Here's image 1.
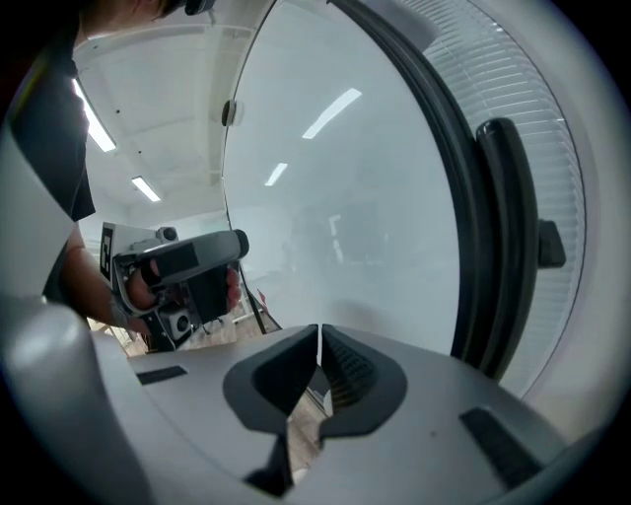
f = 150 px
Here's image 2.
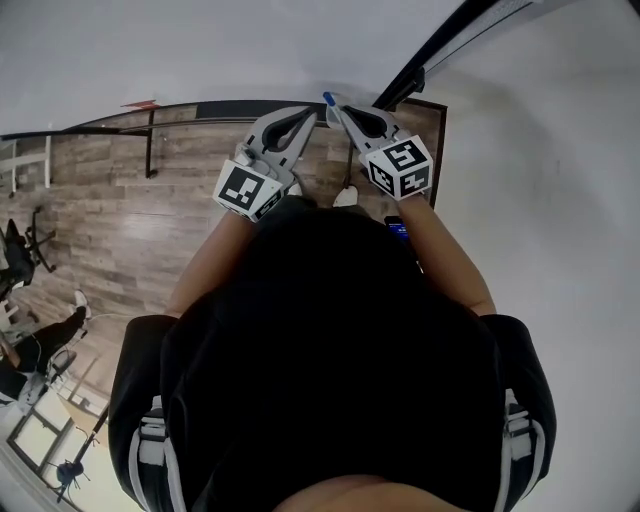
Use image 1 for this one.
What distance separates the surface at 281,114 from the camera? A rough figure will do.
7 inches
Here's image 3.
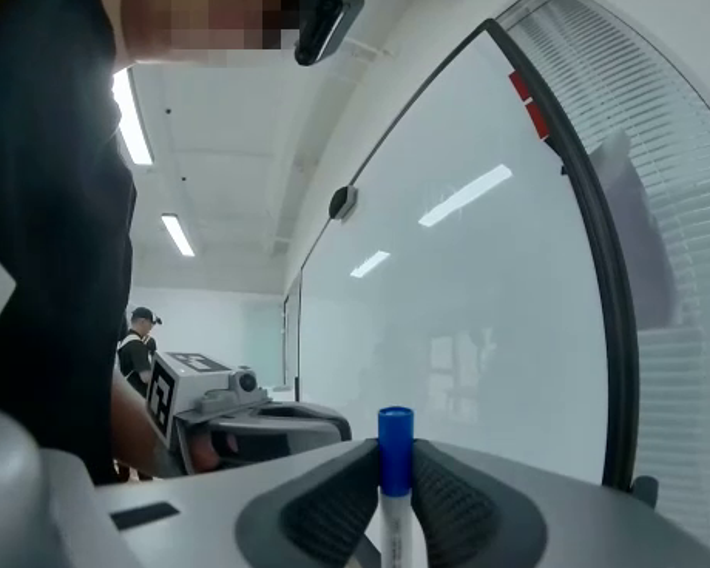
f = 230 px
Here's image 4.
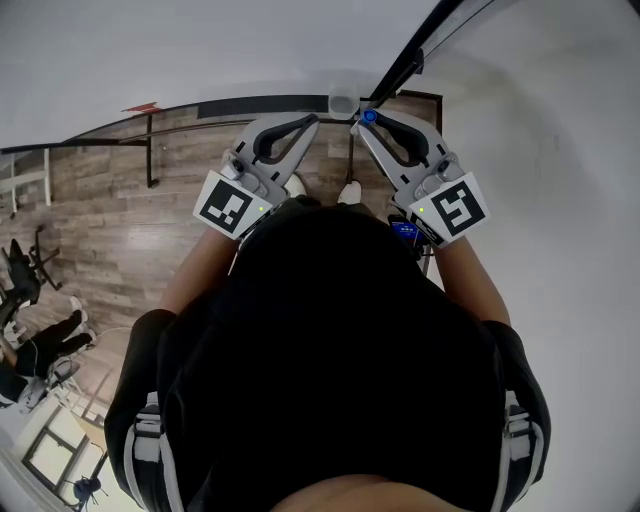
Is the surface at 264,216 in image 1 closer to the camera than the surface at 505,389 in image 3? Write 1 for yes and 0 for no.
0
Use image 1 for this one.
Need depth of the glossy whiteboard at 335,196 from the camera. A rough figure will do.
6 inches
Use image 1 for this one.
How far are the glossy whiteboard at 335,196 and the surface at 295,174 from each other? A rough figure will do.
4 inches
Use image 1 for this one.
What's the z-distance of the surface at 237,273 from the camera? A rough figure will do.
5 inches
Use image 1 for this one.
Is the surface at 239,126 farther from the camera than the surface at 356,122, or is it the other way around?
The surface at 239,126
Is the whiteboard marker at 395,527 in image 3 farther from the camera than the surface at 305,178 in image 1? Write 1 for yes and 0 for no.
0
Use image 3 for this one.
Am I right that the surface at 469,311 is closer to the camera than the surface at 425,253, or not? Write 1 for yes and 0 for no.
1
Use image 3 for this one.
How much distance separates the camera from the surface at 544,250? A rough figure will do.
7 inches
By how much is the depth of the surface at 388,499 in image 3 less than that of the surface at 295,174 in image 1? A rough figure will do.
5 inches
